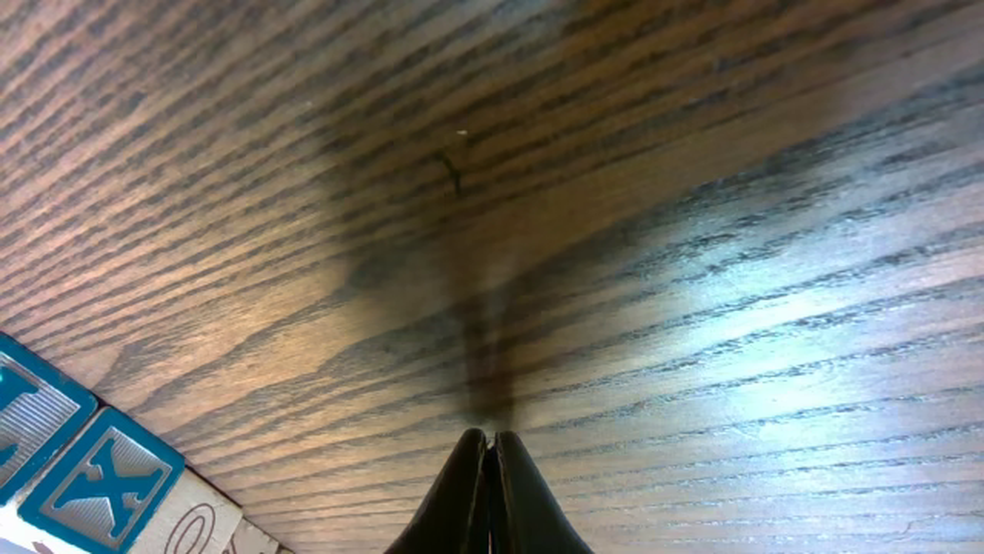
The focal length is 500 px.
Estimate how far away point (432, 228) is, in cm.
6.9
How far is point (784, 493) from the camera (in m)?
0.095
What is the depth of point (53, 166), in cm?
7.7
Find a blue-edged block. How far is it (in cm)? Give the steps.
Location: (97, 494)
Opposite edges: (60, 457), (147, 521)
Size in the image = √((147 - 60)² + (521 - 457)²) = 108 px
True size ≈ 2.9 cm
Depth = focal length × true size / size in the image = 500 × 2.9 / 108 = 13.4 cm
